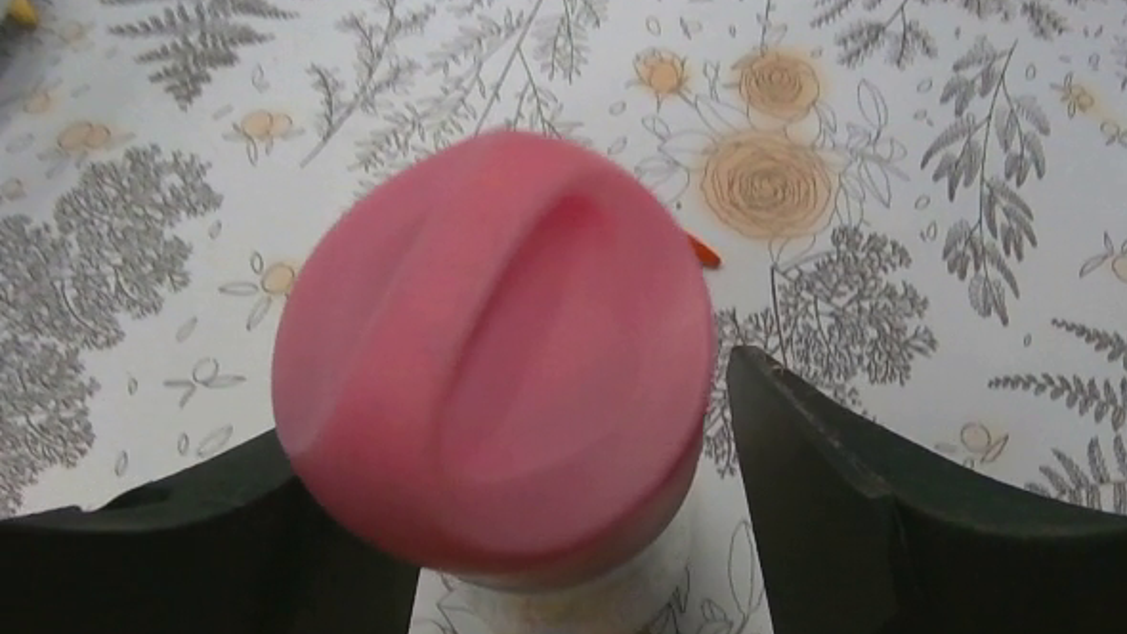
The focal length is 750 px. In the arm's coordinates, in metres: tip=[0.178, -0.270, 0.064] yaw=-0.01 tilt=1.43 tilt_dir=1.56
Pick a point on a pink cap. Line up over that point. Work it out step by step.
Pink cap: pixel (493, 361)
Going straight down, the gripper lands at: (593, 437)
Error right in the picture: about -0.006 m
Error up in the picture: about -0.036 m (measured in the arm's xy plane; from this camera angle, the point appears above the landing spot)
Picture right, in the arm's axes = (cos(yaw), sin(yaw)) = (cos(-0.01), sin(-0.01)) = (1.000, -0.010)
Picture up, in the arm's axes = (-sin(yaw), cos(yaw)) = (0.010, 1.000)
Move = error right * picture right + error up * picture up = -0.006 * (1.000, -0.010) + (-0.036) * (0.010, 1.000) = (-0.006, -0.036) m
Goal = tip + move = (0.178, -0.270) + (-0.006, -0.036) = (0.172, -0.306) m
Length of the move = sqrt((-0.006)^2 + (-0.036)^2) = 0.036 m
Lined up before the move (within 0.02 m)? 0.036 >= 0.02, so no
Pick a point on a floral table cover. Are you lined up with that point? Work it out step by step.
Floral table cover: pixel (850, 23)
Going straight down, the gripper lands at: (593, 437)
Error right in the picture: about 0.089 m
Error up in the picture: about 0.147 m
Picture right, in the arm's axes = (cos(yaw), sin(yaw)) = (cos(-0.01), sin(-0.01)) = (1.000, -0.010)
Picture up, in the arm's axes = (-sin(yaw), cos(yaw)) = (0.010, 1.000)
Move = error right * picture right + error up * picture up = 0.089 * (1.000, -0.010) + 0.147 * (0.010, 1.000) = (0.090, 0.146) m
Goal = tip + move = (0.178, -0.270) + (0.090, 0.146) = (0.268, -0.124) m
Length of the move = sqrt(0.090^2 + 0.146^2) = 0.172 m
Lined up (within 0.02 m)? 0.172 >= 0.02, so no
